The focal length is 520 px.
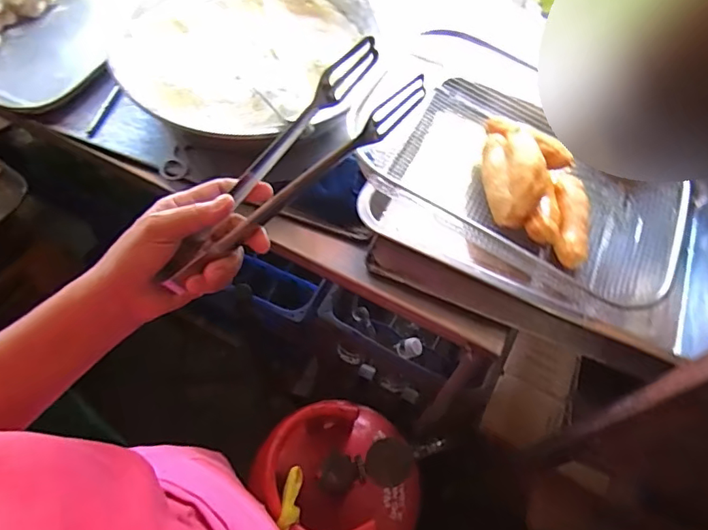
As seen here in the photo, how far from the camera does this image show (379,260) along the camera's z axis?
57.7 cm

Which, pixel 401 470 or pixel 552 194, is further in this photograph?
pixel 401 470

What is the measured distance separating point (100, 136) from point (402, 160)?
0.364 meters

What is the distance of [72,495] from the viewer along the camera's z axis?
0.887 feet

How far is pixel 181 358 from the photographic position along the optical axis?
1.189 metres

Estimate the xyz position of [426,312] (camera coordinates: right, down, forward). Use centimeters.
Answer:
(7.9, 5.3, 57.1)

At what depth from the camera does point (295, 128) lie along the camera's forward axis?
0.384 metres

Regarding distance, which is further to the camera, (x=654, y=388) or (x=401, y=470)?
(x=401, y=470)

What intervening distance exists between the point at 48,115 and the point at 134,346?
672 mm

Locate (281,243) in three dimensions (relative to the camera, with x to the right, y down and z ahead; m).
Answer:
(-0.083, -0.024, 0.587)

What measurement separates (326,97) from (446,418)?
2.007 ft

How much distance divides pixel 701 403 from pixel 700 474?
143 millimetres

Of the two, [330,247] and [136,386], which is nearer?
[330,247]

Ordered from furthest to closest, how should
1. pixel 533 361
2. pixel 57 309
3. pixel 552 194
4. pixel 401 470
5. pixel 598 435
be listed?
pixel 533 361 → pixel 401 470 → pixel 552 194 → pixel 598 435 → pixel 57 309

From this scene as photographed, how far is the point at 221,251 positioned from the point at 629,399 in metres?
0.363

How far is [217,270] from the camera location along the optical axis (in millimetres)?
359

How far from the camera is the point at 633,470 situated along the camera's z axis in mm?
536

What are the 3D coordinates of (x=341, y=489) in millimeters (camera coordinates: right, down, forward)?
(-18, 326, 764)

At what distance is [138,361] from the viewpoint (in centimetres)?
116.2

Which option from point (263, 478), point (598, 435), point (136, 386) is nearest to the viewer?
point (598, 435)

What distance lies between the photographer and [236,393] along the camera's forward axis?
1.208 meters

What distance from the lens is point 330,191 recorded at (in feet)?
1.856

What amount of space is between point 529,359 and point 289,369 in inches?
19.94
